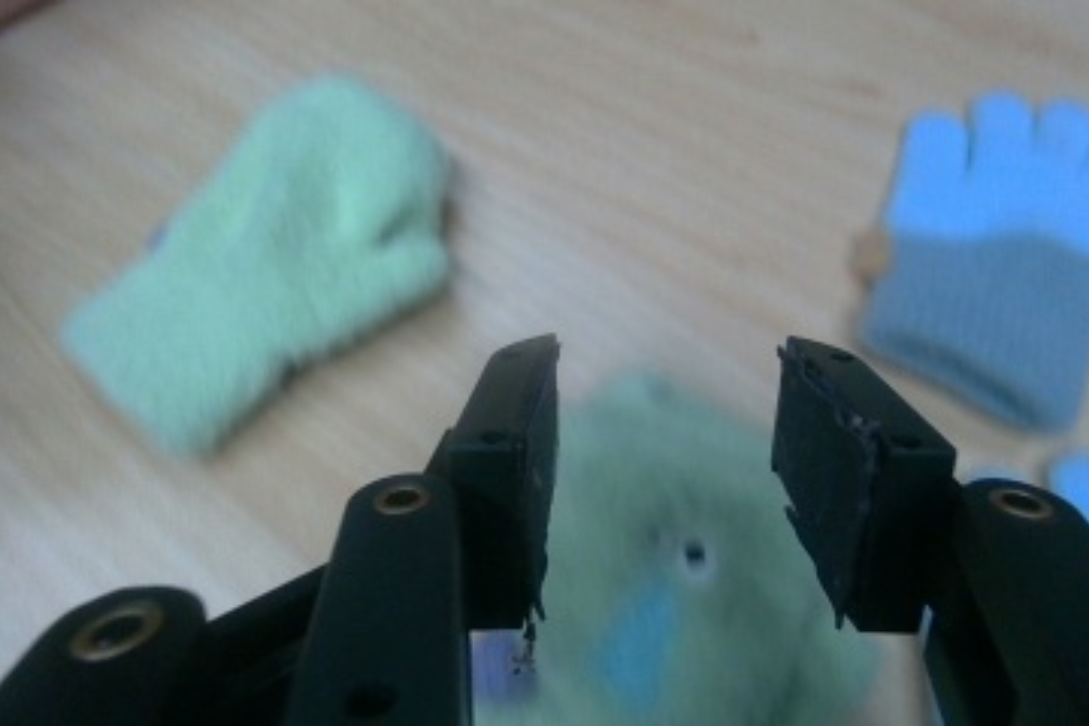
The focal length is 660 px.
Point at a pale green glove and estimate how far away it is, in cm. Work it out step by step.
Position in the image: (300, 252)
Edge pixels: (130, 420), (423, 127)
Size in pixels = sqrt((423 - 130)^2 + (420 - 127)^2) = 414 px
Physical size ≈ 11.0 cm
Distance from the camera = focal length * physical size / size in pixels = 660 * 11.0 / 414 = 17.5 cm
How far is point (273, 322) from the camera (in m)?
0.169
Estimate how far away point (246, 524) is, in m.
0.164
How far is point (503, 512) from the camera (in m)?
0.073
